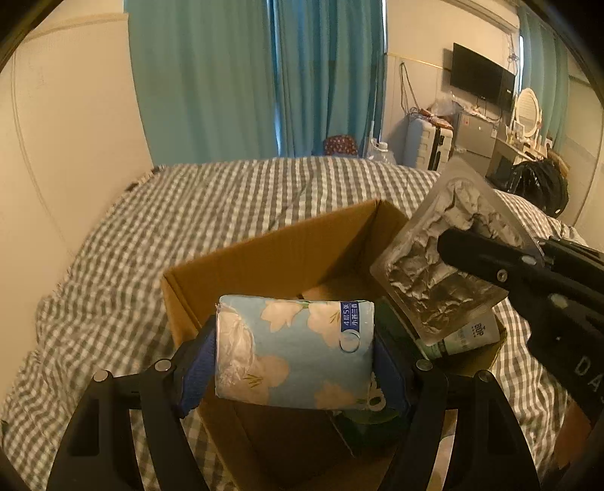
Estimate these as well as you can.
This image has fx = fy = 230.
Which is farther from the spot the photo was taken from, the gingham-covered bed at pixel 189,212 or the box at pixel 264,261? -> gingham-covered bed
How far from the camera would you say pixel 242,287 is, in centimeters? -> 18.6
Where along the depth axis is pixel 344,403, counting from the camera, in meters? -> 0.079
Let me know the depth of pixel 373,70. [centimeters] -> 133.3
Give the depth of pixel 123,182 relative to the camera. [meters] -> 0.389
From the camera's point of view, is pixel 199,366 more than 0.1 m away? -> nope
